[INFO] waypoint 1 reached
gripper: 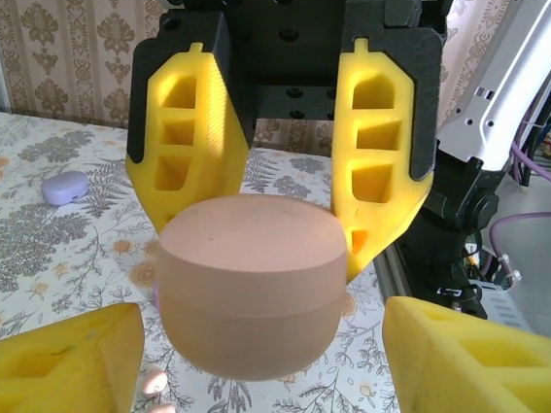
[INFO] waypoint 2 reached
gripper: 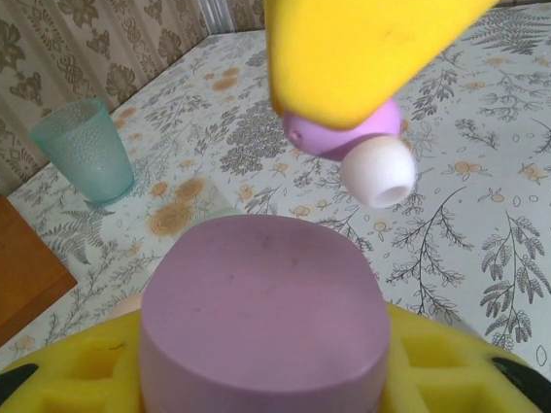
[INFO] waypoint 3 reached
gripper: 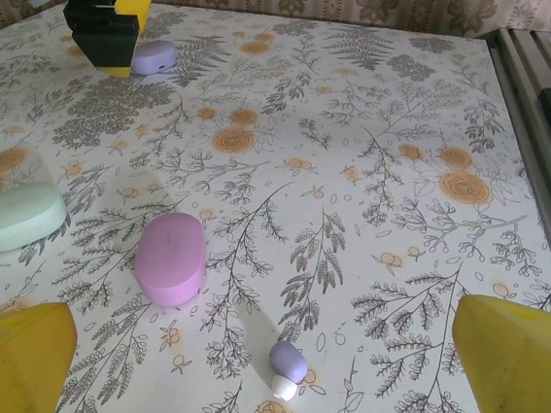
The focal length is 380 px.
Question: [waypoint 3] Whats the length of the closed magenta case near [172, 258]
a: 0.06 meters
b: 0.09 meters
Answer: a

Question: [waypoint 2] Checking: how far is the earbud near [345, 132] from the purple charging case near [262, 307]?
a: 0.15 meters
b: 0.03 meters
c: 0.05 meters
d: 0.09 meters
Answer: b

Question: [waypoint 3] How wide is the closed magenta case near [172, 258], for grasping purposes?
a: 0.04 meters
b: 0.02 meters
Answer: a

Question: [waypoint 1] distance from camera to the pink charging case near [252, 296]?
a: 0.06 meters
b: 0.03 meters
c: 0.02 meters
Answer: a

